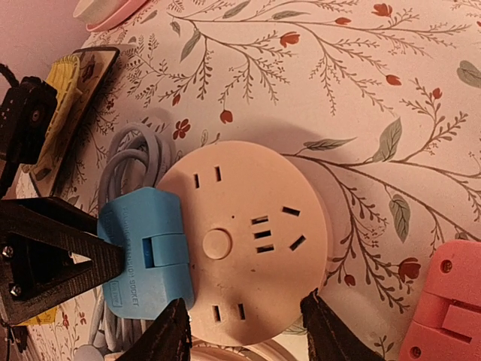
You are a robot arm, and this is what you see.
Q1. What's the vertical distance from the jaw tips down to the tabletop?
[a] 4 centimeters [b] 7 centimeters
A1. [a] 4 centimeters

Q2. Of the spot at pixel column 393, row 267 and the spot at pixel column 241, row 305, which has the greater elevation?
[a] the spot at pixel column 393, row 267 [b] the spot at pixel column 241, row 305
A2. [b] the spot at pixel column 241, row 305

